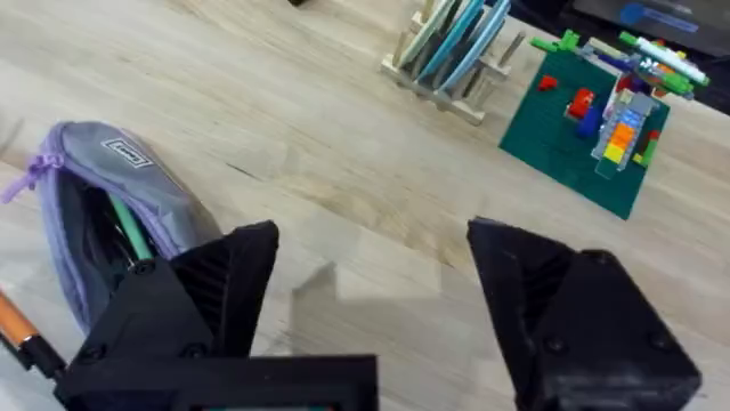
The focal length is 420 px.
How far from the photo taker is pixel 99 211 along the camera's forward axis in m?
0.36

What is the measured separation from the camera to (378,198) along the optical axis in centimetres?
43.3

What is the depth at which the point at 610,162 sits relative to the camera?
1.292ft

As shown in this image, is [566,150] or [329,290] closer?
[329,290]

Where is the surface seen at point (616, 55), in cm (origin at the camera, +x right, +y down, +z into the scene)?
(23.7, -13.9, 40.1)

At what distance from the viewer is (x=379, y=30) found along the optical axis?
0.48m

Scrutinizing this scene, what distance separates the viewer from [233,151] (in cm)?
42.9

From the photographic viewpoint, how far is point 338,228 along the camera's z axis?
0.42 metres

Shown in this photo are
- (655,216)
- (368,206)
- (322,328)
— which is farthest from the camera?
(655,216)

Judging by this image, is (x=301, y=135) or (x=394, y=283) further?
(x=301, y=135)

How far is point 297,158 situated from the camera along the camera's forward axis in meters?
0.43

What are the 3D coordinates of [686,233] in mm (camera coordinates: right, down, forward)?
(348, 37, 459)

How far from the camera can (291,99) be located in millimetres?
450

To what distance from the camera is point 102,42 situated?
1.458 feet

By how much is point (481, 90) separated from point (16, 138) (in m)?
0.48

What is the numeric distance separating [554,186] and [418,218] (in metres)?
0.16

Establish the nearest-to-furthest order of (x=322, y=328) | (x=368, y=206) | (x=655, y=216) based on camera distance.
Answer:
1. (x=322, y=328)
2. (x=368, y=206)
3. (x=655, y=216)

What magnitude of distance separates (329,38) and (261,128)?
0.436ft

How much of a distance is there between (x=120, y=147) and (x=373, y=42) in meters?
0.28

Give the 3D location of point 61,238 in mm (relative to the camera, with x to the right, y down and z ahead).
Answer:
(-224, 28, 302)

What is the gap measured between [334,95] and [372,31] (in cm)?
9.4

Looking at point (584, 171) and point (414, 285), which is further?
point (584, 171)

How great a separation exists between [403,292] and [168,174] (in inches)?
10.29
